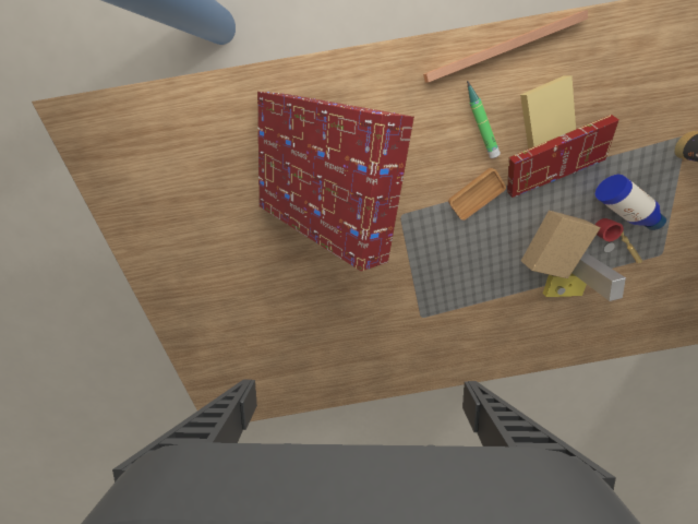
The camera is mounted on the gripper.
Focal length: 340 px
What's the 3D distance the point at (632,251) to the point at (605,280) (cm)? 14 cm.
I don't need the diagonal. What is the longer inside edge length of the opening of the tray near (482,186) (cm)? 8 cm.
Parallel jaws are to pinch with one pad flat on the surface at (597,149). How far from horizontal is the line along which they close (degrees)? 66°.
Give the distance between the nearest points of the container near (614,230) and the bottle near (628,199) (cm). 1 cm.
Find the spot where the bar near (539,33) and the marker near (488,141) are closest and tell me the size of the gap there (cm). 2 cm.
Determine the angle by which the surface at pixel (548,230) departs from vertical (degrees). 1°.
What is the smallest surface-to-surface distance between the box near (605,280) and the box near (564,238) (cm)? 1 cm.
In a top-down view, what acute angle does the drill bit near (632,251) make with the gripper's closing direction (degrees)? 45°.
